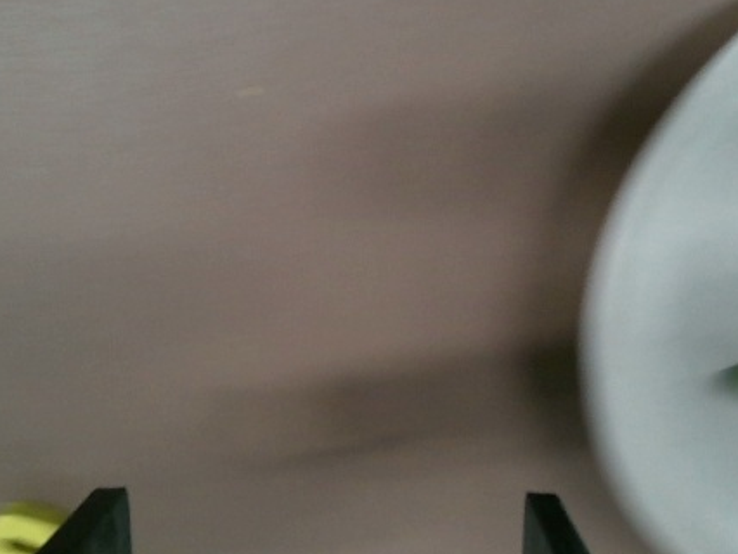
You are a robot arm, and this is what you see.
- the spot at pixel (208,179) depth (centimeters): 18.8
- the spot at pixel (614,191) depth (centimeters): 18.2
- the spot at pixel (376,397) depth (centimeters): 20.5
